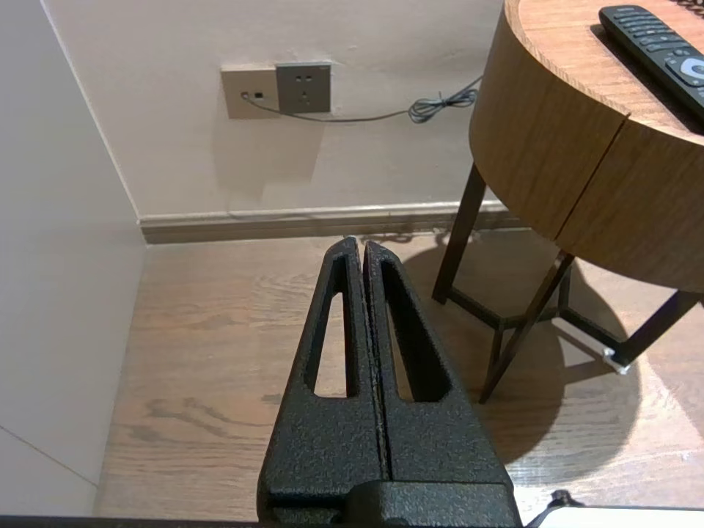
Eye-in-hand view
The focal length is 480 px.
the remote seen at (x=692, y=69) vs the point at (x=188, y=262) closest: remote seen at (x=692, y=69)
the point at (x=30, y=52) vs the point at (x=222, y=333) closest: point at (x=30, y=52)
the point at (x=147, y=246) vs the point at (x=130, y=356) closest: point at (x=130, y=356)
